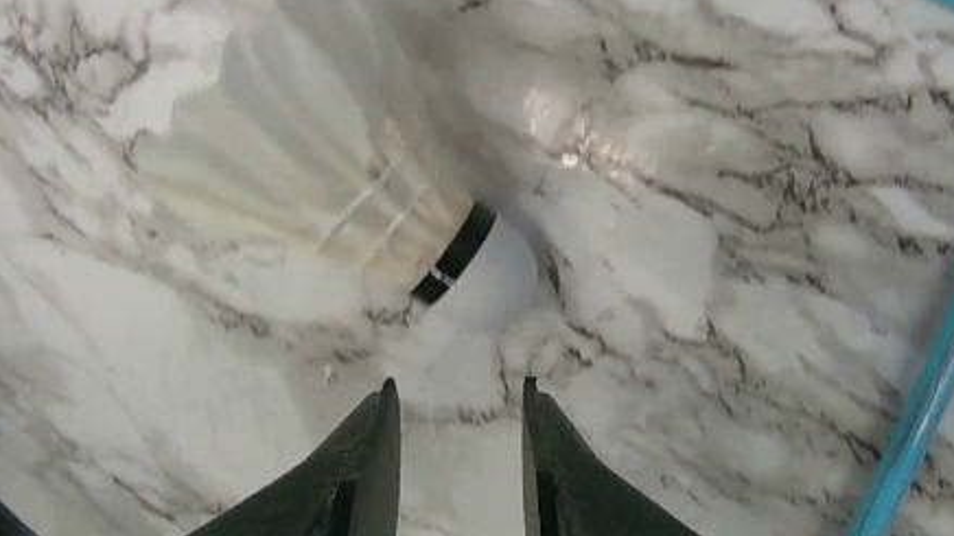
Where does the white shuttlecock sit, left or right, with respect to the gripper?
left
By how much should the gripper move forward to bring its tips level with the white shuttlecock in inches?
2.0
